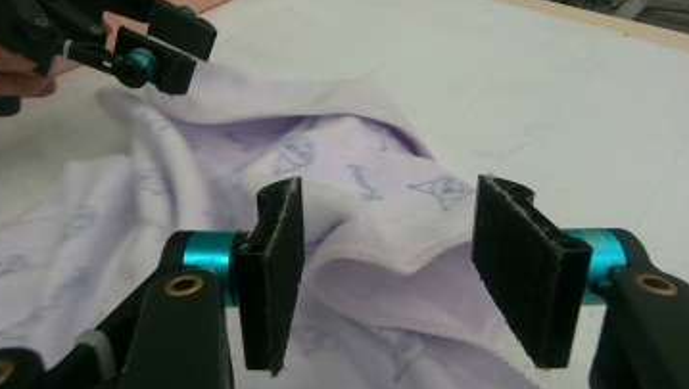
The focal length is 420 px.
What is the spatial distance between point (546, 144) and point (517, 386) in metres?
0.15

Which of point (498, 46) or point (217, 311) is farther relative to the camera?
point (498, 46)

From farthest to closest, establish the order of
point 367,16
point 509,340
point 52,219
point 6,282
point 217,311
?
point 367,16 → point 52,219 → point 6,282 → point 509,340 → point 217,311

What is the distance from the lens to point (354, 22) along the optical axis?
387 mm

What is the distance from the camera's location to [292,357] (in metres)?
0.18

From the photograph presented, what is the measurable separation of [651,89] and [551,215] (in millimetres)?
149

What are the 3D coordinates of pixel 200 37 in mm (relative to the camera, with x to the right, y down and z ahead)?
(-86, -94, 248)

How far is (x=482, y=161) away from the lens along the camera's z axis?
0.25 meters

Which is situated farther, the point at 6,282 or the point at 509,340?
the point at 6,282

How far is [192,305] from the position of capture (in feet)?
0.20

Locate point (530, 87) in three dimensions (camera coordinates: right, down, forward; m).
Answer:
(0.133, -0.077, 0.297)

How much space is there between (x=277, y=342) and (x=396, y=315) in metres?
0.09

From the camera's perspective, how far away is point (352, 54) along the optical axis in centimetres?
34.7

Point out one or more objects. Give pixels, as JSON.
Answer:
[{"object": "towel", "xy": [392, 253]}]

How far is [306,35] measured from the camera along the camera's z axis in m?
0.38

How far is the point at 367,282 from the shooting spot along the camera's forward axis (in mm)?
157

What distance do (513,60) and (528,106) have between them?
6.1 centimetres

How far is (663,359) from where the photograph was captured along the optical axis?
0.163 feet
